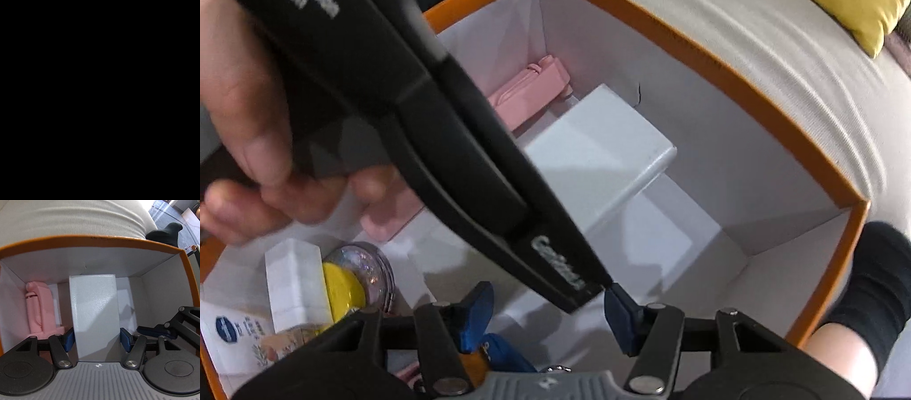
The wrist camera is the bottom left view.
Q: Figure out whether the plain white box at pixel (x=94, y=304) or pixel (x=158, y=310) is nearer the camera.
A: the plain white box at pixel (x=94, y=304)
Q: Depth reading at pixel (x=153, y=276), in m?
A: 0.193m
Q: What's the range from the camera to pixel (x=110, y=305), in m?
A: 0.123m
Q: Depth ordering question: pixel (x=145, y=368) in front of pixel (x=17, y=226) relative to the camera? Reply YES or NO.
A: YES
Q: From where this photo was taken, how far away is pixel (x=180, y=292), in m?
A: 0.150m
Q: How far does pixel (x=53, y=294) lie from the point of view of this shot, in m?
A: 0.168m
